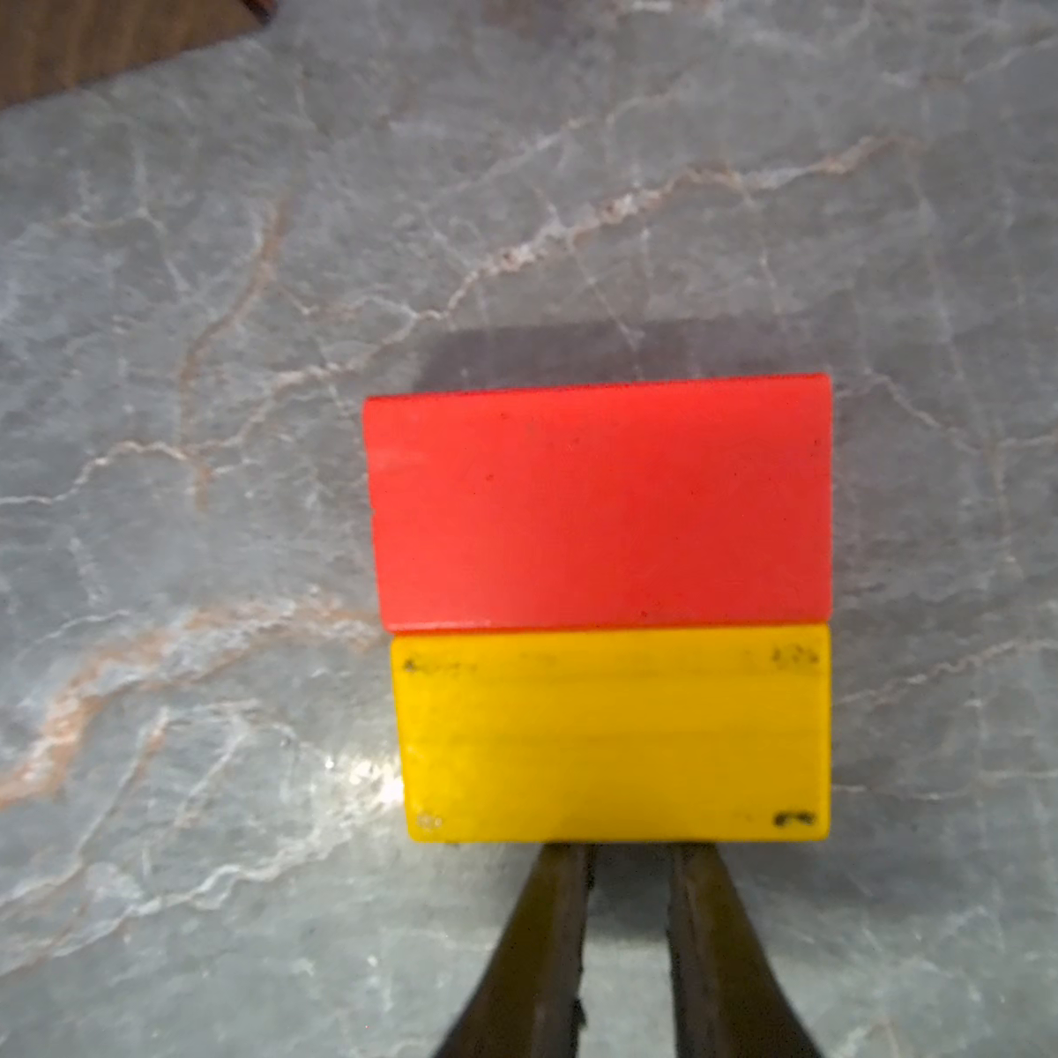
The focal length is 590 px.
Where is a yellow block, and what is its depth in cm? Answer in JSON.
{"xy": [659, 733], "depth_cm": 7.7}
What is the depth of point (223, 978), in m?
0.104
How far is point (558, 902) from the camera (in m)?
0.074
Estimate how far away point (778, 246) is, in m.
0.085
